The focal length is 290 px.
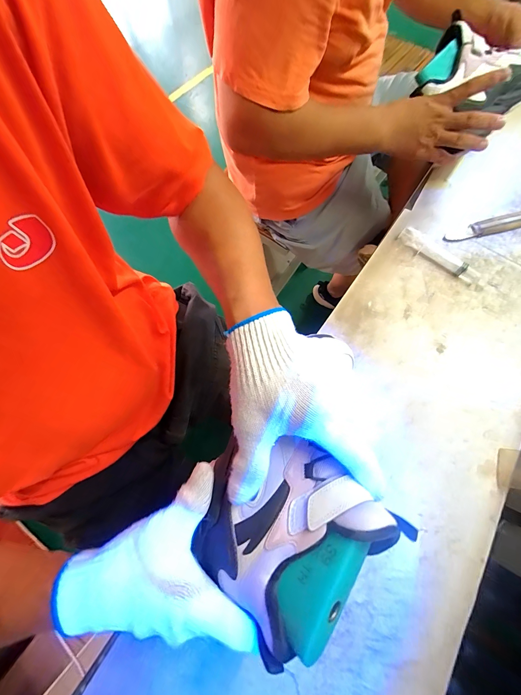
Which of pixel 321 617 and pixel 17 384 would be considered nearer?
pixel 321 617

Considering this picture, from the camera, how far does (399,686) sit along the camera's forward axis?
287 mm

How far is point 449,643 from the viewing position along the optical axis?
29.8cm

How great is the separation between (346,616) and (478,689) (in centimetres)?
17.8

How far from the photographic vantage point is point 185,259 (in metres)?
0.586

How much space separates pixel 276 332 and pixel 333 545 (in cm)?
16.9

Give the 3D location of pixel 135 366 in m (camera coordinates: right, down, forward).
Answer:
(-0.158, 0.024, 0.366)

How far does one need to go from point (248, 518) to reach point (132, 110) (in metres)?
0.348

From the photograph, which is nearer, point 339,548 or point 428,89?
point 339,548

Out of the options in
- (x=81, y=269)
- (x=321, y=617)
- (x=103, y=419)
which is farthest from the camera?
(x=103, y=419)

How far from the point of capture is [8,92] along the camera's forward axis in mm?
169

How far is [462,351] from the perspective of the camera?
40.6 cm

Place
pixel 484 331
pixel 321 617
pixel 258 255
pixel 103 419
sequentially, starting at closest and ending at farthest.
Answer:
pixel 321 617
pixel 258 255
pixel 103 419
pixel 484 331

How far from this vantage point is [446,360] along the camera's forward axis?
1.326ft

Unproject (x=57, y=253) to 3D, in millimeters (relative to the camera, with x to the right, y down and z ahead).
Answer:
(-161, -75, 229)

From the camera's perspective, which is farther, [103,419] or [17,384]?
[103,419]

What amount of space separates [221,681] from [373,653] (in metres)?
0.154

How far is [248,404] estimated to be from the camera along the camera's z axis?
237 millimetres

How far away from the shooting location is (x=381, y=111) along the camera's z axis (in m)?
0.438

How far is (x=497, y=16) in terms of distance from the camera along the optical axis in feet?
1.570

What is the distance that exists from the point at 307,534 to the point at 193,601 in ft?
0.326

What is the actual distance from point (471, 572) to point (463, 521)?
48 millimetres

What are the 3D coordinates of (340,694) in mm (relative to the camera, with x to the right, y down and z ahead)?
(77, 336, 284)
